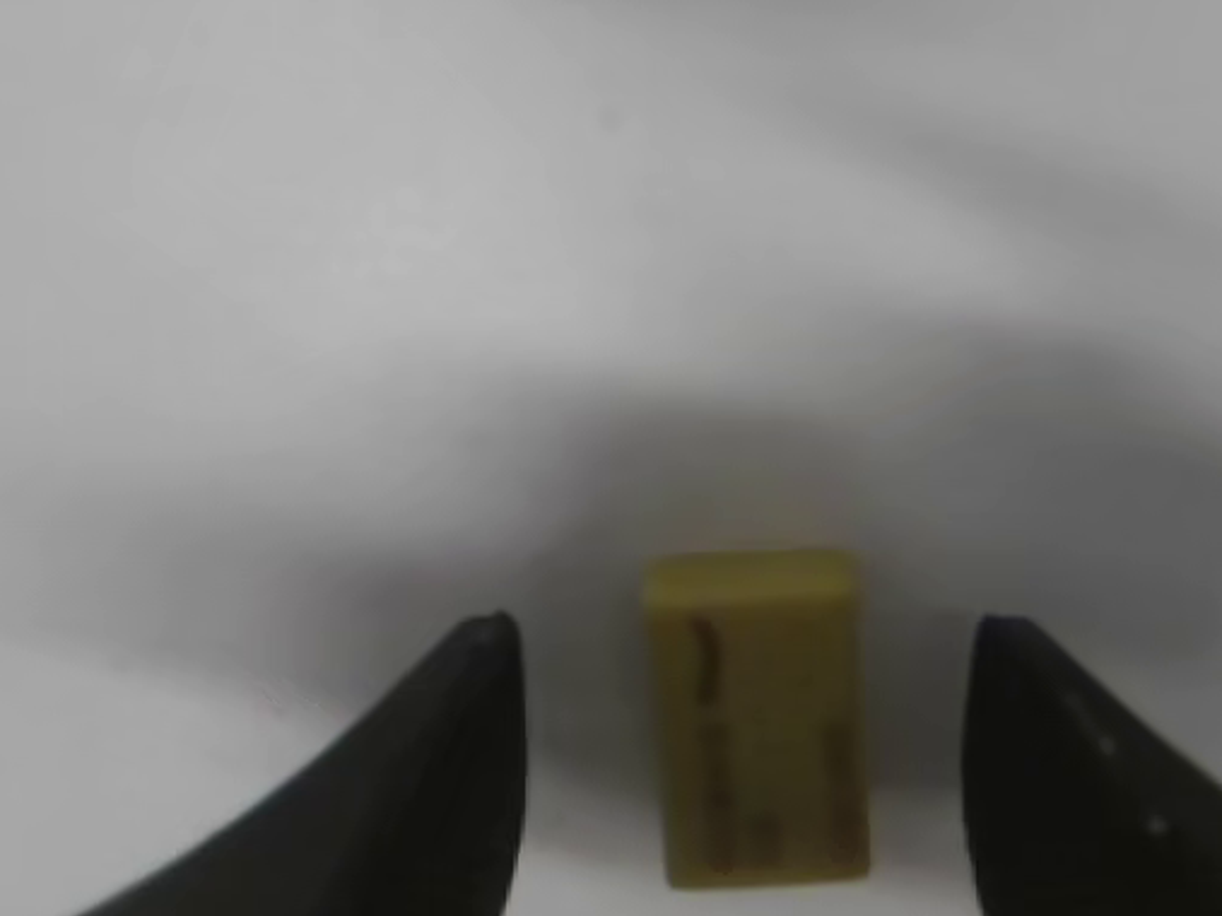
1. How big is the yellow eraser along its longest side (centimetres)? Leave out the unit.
3.3
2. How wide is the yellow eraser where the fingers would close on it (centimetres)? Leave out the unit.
2.0
